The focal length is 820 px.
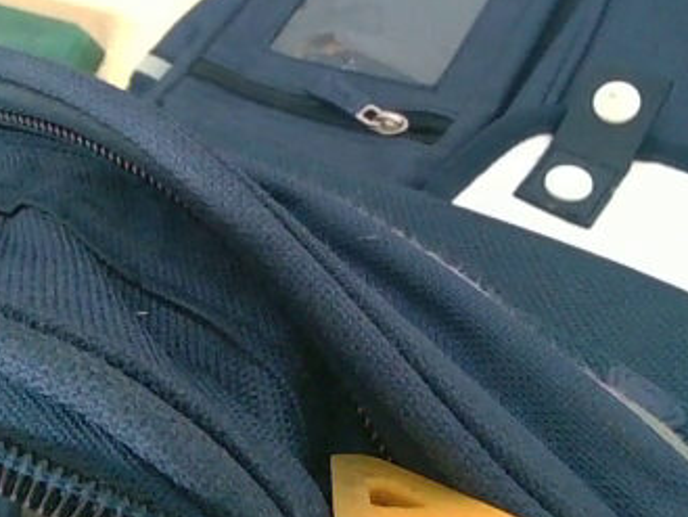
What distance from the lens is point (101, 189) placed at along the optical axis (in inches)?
3.19

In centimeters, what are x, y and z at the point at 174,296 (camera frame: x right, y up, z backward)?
(-1.6, -0.4, -7.8)

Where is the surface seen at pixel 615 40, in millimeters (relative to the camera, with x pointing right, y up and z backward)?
(98, 79, -294)

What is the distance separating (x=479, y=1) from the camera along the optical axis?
0.322 metres

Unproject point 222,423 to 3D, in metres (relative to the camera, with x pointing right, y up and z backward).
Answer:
(-0.010, -0.014, -0.069)

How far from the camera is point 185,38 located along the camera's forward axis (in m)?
0.363

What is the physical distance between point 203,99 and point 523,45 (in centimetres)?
13.3

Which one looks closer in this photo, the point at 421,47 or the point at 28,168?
the point at 28,168

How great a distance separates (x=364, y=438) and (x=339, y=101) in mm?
242

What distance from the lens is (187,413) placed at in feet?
0.223

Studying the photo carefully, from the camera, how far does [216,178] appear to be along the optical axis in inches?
3.13

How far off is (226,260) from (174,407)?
0.020 metres

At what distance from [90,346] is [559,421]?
0.229 ft

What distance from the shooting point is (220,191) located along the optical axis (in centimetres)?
7.9

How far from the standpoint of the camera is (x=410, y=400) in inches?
3.36

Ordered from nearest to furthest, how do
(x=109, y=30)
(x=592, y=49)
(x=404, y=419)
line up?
(x=404, y=419) < (x=592, y=49) < (x=109, y=30)

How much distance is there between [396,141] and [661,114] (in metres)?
0.093

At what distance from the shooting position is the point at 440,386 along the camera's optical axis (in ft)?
0.294

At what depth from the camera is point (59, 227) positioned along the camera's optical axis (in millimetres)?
78

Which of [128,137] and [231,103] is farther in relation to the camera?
[231,103]

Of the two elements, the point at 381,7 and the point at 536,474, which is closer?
the point at 536,474

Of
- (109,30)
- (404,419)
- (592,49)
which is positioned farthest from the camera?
(109,30)
